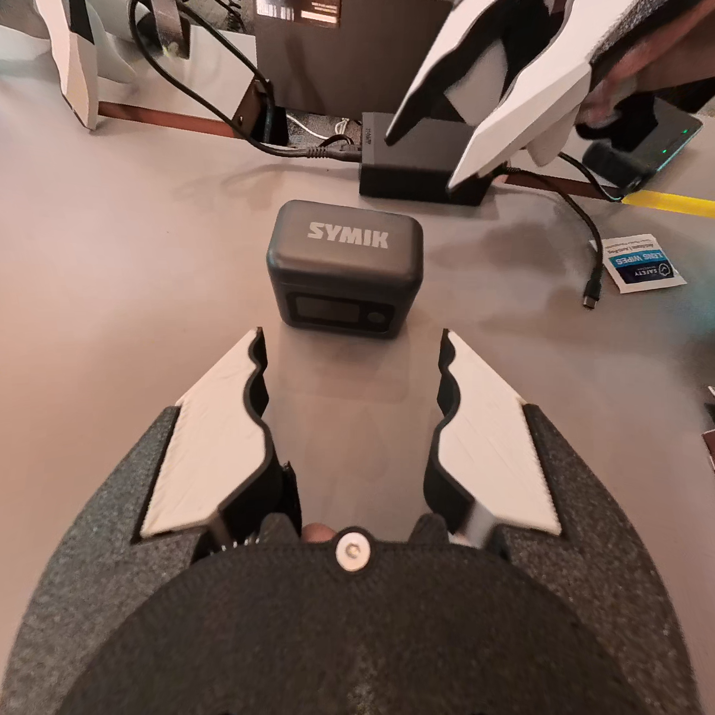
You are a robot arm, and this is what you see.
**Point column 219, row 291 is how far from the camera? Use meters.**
0.195 m

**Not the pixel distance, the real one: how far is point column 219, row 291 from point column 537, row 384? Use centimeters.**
21.1 cm

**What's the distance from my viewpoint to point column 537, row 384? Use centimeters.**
18.8 cm

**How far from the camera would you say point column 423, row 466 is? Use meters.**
0.162 m

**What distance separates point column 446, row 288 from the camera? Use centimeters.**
21.3 cm

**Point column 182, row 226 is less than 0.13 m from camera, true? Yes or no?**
no

